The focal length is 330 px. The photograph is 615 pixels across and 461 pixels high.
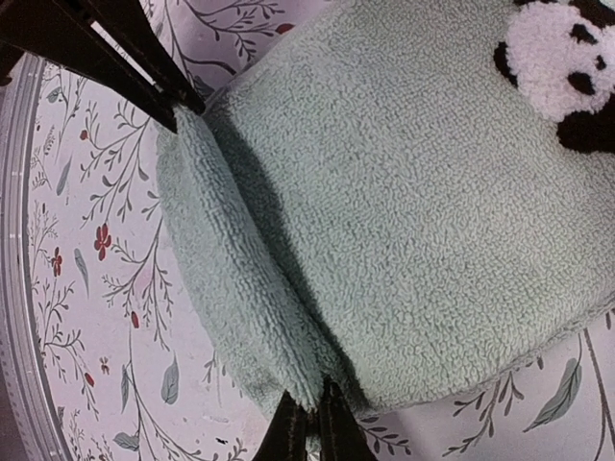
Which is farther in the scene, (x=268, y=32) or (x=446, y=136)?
(x=268, y=32)

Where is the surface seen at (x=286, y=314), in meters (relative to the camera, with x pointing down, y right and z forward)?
(0.023, -0.006, 0.086)

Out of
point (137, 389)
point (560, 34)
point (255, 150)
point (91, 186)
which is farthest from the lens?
point (91, 186)

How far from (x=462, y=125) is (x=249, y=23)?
4.23 inches

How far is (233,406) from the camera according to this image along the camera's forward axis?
0.114 metres

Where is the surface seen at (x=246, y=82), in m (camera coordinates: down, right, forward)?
(-0.052, -0.022, 0.107)

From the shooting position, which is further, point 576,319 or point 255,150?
point 255,150

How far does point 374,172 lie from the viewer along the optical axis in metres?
0.088

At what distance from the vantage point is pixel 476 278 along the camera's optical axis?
0.075 meters

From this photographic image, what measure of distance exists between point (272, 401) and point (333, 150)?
7.9 centimetres

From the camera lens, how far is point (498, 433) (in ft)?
0.259

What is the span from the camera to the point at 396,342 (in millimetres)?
83

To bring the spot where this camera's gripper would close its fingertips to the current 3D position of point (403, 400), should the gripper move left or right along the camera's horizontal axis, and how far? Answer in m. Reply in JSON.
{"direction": "right", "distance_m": 0.025}

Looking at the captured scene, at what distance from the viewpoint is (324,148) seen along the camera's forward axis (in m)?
0.094

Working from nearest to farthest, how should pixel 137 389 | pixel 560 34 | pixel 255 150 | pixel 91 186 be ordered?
1. pixel 560 34
2. pixel 255 150
3. pixel 137 389
4. pixel 91 186

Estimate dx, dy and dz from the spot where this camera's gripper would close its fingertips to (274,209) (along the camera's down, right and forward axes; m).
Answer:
(-0.058, -0.012, 0.007)

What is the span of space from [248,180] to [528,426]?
123 mm

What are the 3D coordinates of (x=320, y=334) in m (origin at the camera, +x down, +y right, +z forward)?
(0.030, 0.003, 0.090)

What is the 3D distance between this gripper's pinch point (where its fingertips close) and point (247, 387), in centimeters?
2.1

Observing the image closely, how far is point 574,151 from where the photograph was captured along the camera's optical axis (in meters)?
0.064

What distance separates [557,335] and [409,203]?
2.20 inches

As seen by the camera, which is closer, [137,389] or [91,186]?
[137,389]

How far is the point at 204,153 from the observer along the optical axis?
0.094 m

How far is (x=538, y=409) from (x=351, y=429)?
6.5cm

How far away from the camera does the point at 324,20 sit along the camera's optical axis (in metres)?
0.095

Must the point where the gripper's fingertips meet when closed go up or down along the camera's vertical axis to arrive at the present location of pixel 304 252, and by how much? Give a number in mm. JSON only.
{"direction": "up", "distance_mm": 45}

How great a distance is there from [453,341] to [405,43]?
85 millimetres
